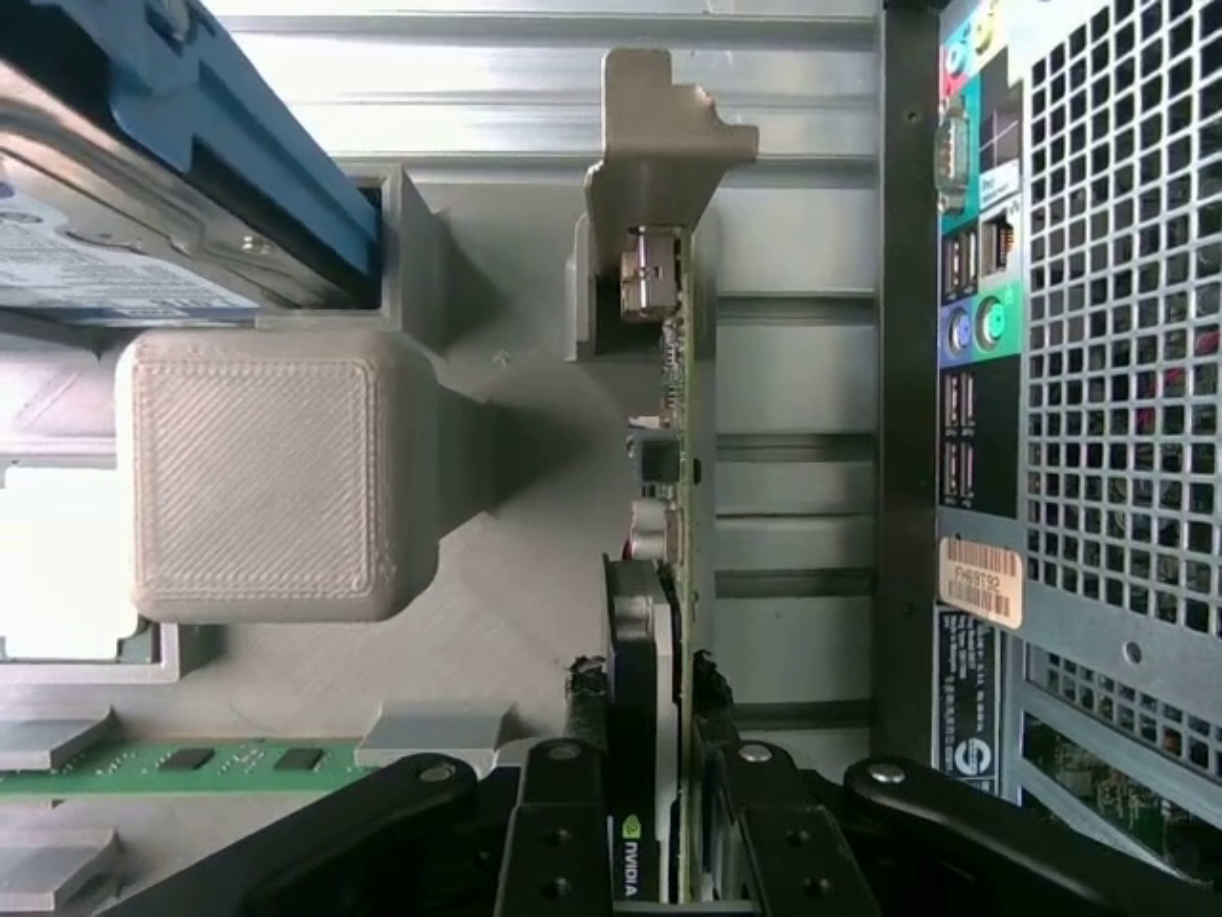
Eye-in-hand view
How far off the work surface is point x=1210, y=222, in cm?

10.3 centimetres.

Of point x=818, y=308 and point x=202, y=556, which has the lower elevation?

Point x=818, y=308.

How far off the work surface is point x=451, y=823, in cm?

12.0 centimetres.

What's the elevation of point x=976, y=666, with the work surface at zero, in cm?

1.6 centimetres.

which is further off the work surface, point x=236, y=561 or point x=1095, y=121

Point x=236, y=561.

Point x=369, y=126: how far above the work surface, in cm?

0.0 centimetres.

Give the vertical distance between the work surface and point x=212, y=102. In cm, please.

11.5 centimetres.

